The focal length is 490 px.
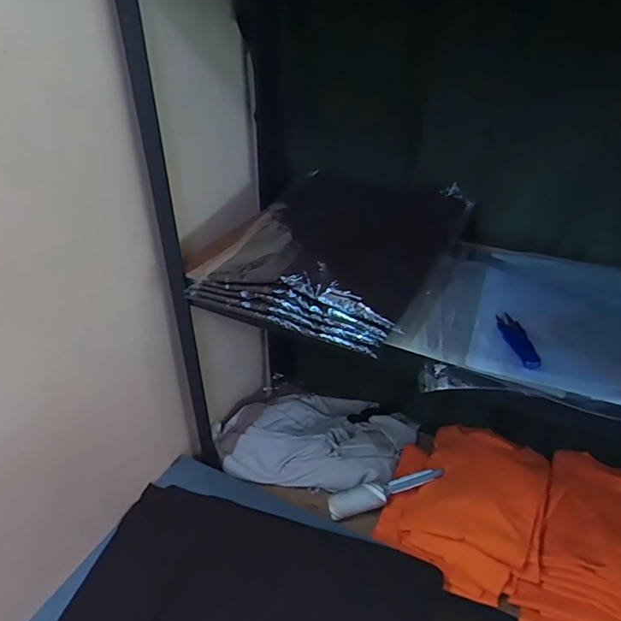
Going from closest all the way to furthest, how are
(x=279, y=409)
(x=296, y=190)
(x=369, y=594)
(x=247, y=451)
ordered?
(x=369, y=594)
(x=296, y=190)
(x=247, y=451)
(x=279, y=409)

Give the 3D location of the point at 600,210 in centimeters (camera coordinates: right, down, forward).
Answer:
(41.0, -14.1, 70.4)

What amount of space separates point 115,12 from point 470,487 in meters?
0.859

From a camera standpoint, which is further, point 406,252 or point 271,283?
point 406,252

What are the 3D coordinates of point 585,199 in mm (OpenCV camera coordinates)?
(385, -155, 696)

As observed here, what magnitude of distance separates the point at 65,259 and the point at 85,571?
0.490 metres

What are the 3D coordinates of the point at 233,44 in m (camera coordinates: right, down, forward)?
(-0.125, -0.429, 0.800)

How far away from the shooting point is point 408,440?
1.060 metres

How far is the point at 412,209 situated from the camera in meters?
0.750

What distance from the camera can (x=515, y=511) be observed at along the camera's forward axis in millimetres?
806

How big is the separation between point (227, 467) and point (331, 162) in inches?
24.58

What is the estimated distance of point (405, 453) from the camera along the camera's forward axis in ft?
3.266

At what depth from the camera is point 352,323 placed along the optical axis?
56.5cm

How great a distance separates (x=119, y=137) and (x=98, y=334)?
10.96 inches

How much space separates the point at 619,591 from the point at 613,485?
18.3 cm

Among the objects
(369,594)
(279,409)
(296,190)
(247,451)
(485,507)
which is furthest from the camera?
(279,409)

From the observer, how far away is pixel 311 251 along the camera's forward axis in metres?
0.929

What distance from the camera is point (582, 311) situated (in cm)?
62.9

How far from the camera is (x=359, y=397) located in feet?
3.857

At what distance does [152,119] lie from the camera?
62.1cm

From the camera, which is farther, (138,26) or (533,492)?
(533,492)

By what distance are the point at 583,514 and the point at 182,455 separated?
0.725 m

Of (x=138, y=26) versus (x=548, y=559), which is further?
(x=548, y=559)
